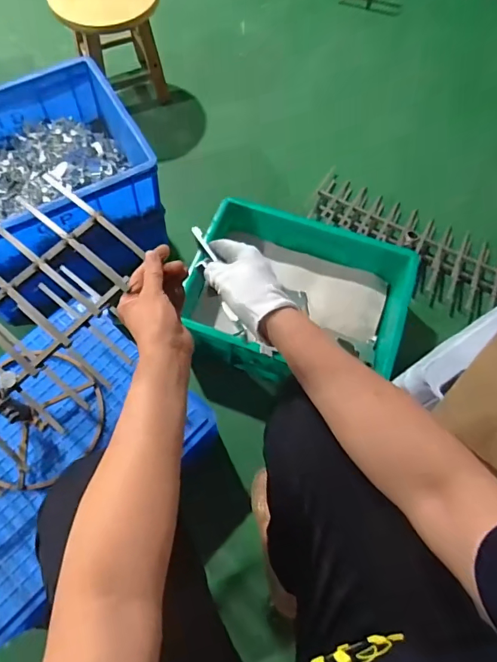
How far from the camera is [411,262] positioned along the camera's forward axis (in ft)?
2.815

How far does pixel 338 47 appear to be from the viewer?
1.421 m

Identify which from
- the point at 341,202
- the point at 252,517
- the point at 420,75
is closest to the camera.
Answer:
the point at 252,517

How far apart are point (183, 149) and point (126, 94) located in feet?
0.840

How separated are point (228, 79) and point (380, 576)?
1.792 m

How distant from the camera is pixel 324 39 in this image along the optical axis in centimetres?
140.3

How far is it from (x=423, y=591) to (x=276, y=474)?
19.3cm

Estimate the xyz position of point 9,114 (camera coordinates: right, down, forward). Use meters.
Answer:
(-0.453, -0.409, 0.809)

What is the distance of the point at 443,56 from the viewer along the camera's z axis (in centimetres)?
133.8

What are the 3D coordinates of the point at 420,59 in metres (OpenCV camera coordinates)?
(0.507, -0.807, 1.345)

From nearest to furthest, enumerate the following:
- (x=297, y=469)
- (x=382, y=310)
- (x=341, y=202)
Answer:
(x=297, y=469) → (x=382, y=310) → (x=341, y=202)

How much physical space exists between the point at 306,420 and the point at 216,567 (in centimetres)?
48.5

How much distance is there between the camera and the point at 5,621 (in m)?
0.581

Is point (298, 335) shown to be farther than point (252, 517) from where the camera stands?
No

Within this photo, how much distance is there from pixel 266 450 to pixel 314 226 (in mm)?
528

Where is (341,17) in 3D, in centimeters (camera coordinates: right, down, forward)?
(27.9, -95.4, 136.5)

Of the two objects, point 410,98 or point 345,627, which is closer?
point 345,627

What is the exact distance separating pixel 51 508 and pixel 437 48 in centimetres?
154.6

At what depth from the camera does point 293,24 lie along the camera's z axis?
137.3 cm

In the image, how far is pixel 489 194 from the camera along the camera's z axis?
4.089 feet

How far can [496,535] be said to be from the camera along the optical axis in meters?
0.305

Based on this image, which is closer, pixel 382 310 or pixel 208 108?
pixel 382 310

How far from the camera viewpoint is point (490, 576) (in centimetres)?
30.8
